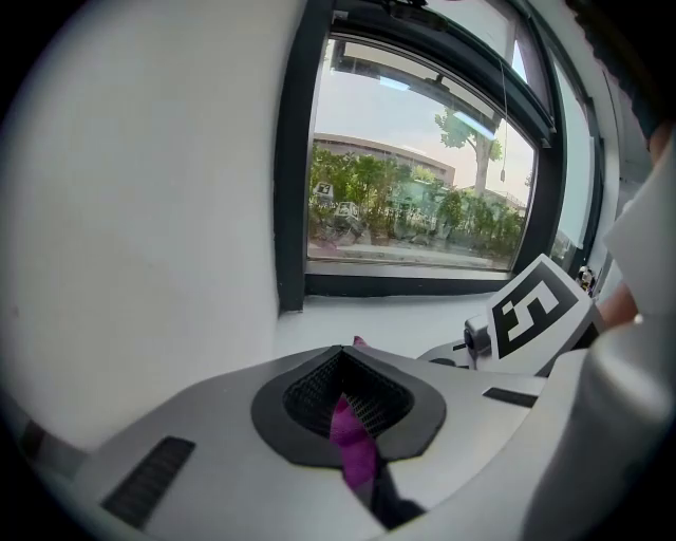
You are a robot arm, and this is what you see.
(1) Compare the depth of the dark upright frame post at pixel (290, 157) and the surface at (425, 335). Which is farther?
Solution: The surface at (425, 335).
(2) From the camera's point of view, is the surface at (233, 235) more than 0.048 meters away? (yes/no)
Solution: Yes.
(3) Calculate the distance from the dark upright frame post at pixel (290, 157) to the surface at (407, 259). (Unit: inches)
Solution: 14.7 inches.
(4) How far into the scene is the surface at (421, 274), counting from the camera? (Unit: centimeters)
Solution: 36.3 centimeters.
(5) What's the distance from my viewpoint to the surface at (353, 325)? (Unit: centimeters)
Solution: 26.5 centimeters.
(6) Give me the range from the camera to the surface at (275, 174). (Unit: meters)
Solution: 0.184 meters.
